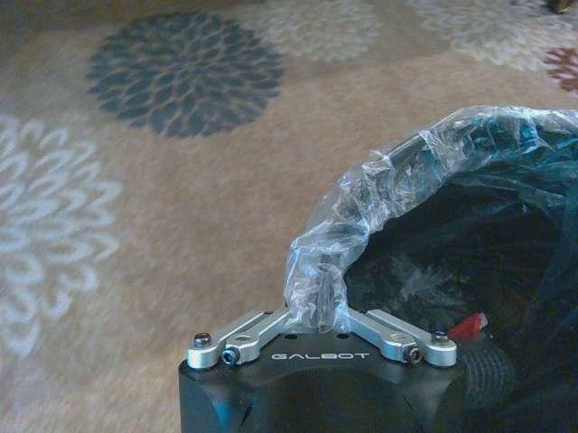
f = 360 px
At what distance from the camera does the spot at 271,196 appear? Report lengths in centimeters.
Estimated at 58 centimeters.
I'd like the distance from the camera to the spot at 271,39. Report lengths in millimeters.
That's 785 millimeters.
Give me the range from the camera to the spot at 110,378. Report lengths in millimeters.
Depth: 426 millimeters.
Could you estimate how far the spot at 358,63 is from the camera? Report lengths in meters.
Close to 0.78 meters.
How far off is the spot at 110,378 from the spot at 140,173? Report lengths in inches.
Around 12 inches, point to point.
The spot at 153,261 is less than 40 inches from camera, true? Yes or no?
yes
